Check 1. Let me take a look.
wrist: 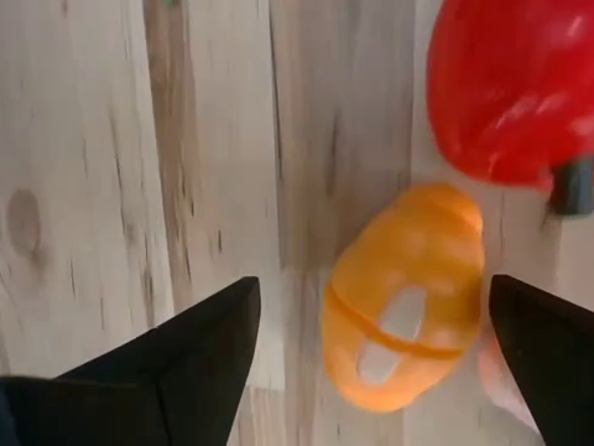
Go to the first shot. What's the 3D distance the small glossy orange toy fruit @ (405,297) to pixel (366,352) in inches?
0.7 in.

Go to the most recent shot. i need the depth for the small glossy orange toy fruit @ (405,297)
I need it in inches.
3.7 in.

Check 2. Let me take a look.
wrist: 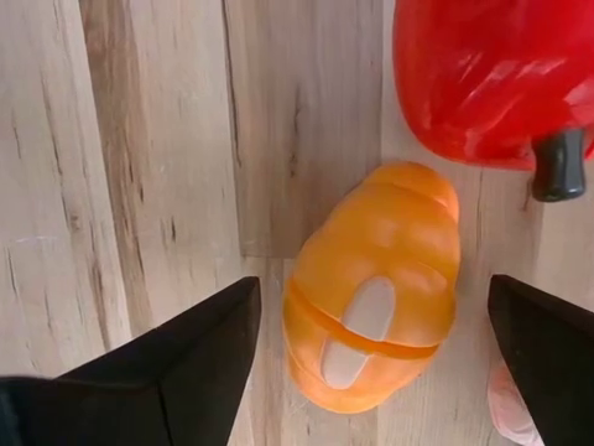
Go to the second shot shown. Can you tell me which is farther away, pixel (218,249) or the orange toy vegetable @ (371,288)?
Pixel (218,249).

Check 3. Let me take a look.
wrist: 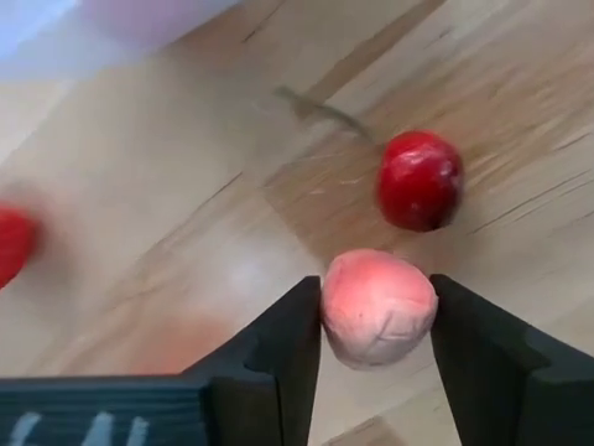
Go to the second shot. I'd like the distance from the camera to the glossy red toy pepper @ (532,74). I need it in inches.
2.1 in.

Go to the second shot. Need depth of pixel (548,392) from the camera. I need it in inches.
3.0 in.

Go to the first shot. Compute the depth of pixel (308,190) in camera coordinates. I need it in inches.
5.2 in.

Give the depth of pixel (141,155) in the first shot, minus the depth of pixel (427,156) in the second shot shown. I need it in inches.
1.7 in.

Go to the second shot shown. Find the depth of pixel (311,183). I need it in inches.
4.6 in.

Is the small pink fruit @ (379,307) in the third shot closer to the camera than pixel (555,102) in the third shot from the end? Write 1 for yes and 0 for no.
0

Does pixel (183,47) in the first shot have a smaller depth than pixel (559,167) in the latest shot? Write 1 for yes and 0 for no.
0

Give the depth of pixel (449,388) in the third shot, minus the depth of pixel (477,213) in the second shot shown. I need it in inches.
-0.8 in.

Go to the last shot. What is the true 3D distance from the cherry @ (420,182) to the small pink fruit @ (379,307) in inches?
1.1 in.

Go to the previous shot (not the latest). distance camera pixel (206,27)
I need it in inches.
4.5 in.

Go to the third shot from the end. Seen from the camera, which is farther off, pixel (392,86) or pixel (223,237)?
Pixel (223,237).

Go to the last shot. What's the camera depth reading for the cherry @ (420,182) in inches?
3.4 in.

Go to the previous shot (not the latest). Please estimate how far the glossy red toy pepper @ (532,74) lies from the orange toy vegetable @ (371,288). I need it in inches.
2.0 in.

